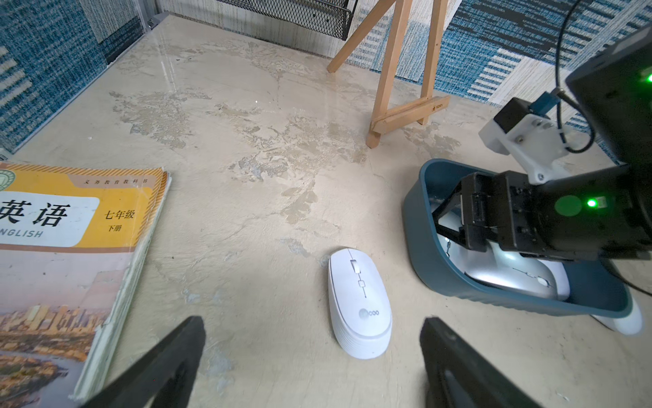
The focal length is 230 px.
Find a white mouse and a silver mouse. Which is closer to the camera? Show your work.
White mouse: pixel (360, 303), depth ~ 21.2 cm
Silver mouse: pixel (507, 272), depth ~ 27.0 cm
Depths: 21.2 < 27.0
Closer: white mouse
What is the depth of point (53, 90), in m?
0.327
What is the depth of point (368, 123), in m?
0.417
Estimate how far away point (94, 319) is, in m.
0.174
